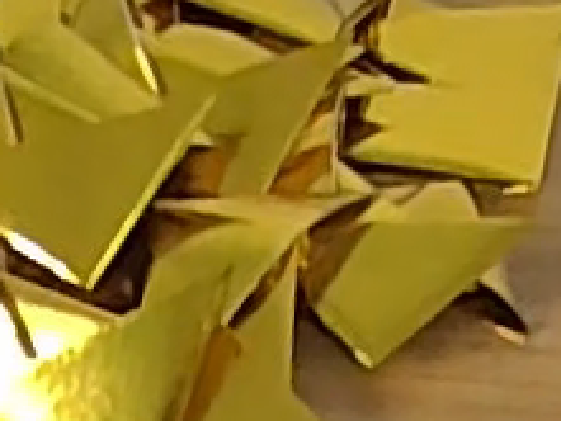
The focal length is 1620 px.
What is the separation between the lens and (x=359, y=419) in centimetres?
50.6

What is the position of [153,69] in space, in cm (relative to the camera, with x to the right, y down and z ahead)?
(-4.3, -4.8, 56.6)

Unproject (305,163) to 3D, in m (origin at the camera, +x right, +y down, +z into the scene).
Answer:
(0.009, -0.016, 0.559)

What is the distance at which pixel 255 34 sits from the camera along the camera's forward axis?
0.60 meters

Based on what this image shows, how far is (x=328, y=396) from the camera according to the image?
1.683 ft

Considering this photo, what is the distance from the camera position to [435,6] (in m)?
0.66

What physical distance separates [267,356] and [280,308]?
0.054 feet

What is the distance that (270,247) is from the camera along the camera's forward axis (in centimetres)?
52.3

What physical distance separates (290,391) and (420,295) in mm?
53

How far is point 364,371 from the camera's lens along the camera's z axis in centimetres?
51.6

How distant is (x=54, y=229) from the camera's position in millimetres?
515

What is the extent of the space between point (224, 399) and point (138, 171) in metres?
0.08

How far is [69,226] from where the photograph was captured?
515mm

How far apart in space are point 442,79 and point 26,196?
0.599 feet

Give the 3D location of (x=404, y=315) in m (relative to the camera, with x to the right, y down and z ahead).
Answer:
(0.040, 0.034, 0.515)

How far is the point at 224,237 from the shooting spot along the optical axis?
525 mm
